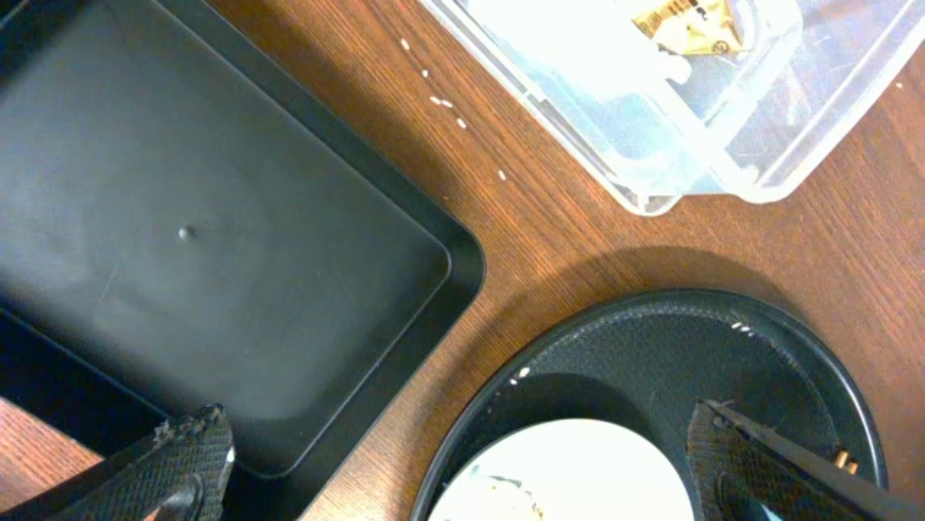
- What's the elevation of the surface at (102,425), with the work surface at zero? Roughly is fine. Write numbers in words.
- two centimetres
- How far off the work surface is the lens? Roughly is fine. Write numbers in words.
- twenty-eight centimetres
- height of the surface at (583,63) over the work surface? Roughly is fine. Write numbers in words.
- three centimetres
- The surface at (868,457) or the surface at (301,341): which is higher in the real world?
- the surface at (868,457)
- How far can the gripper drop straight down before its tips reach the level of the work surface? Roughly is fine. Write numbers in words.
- eighteen centimetres
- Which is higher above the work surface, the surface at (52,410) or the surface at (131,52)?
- the surface at (52,410)
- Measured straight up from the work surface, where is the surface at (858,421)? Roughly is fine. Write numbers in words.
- two centimetres
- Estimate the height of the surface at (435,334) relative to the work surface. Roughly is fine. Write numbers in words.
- two centimetres
